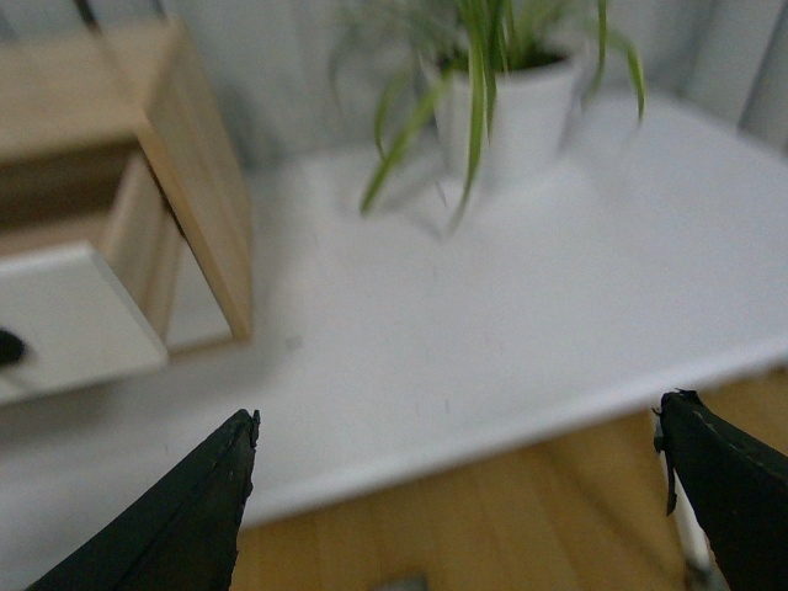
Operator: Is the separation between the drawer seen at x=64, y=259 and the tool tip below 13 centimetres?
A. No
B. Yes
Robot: A.
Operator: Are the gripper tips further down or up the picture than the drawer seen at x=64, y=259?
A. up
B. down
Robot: B.
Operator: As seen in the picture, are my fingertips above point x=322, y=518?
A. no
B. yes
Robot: B.
